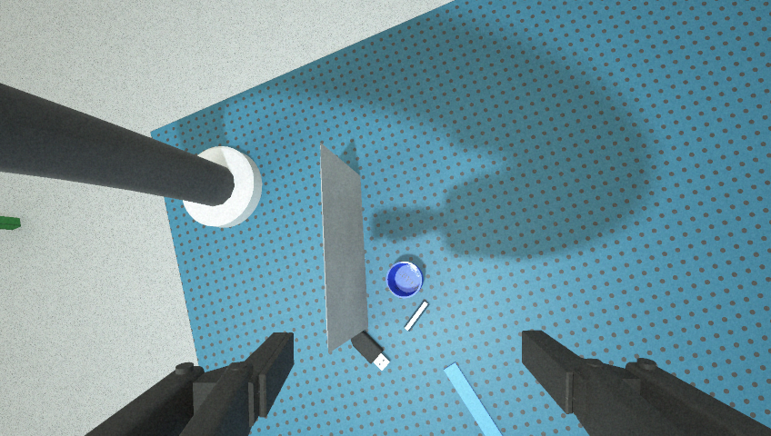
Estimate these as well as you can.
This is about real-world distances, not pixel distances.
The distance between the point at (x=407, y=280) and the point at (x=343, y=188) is 113 millimetres.
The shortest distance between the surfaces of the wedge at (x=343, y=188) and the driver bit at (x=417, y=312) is 37 millimetres.
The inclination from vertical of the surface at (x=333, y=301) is 0 degrees.
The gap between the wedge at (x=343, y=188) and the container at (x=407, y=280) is 28 millimetres.
